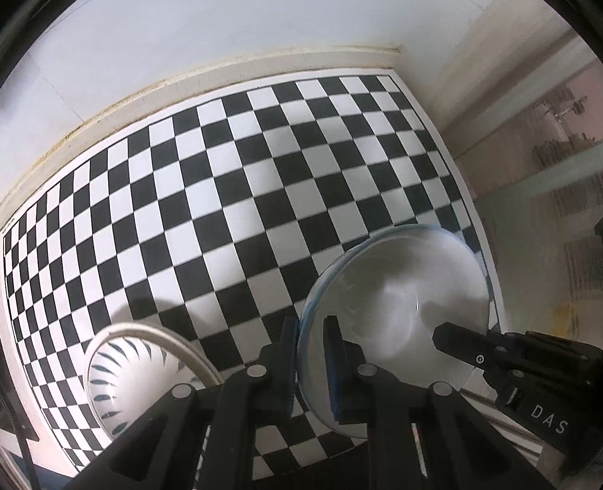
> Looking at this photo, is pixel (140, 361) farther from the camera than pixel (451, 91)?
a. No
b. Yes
a
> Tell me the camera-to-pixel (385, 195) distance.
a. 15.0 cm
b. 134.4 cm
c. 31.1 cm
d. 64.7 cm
c
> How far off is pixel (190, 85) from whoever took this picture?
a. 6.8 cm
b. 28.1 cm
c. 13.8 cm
b
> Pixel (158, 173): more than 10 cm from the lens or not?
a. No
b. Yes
b
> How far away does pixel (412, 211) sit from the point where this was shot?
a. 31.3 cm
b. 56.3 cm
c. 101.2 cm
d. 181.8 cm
a
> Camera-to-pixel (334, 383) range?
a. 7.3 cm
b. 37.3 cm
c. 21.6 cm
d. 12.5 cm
a
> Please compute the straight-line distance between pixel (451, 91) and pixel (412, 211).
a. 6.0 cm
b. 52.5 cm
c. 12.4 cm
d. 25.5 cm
d
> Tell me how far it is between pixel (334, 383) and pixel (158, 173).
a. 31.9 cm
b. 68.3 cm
a
